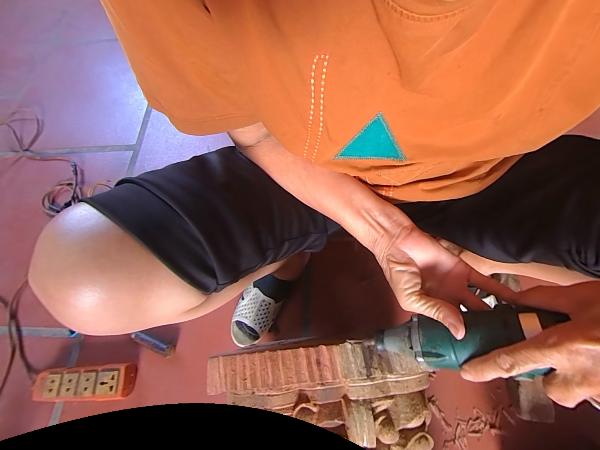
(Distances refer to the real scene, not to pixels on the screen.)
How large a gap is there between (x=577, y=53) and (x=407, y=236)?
0.180m

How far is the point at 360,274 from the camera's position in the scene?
0.574 meters

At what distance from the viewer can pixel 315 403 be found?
320 millimetres

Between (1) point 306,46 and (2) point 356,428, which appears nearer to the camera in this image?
(1) point 306,46

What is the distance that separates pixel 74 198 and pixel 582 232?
101.4 cm

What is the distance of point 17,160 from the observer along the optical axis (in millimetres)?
845

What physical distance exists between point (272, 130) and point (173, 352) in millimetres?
529

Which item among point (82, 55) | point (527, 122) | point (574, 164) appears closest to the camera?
point (527, 122)

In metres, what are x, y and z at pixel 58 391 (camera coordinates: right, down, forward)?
(-0.489, 0.338, 0.523)

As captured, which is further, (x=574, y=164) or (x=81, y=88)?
(x=81, y=88)

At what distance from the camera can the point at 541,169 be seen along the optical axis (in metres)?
0.303

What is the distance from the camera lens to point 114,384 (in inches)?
20.24

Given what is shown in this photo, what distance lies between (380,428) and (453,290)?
18.9 centimetres

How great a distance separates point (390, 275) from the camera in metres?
0.282

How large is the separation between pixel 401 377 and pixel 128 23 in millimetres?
423

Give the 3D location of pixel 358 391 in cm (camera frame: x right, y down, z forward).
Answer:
(7.2, 20.4, 31.7)

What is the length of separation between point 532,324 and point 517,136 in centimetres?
15.9

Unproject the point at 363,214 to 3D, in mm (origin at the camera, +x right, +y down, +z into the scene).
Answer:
(73, -12, 298)

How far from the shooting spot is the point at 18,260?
0.781 meters

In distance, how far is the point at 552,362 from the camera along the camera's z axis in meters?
0.185

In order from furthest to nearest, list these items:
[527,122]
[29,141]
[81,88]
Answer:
[81,88]
[29,141]
[527,122]

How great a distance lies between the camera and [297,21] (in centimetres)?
15.7

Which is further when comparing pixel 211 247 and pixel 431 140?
pixel 431 140
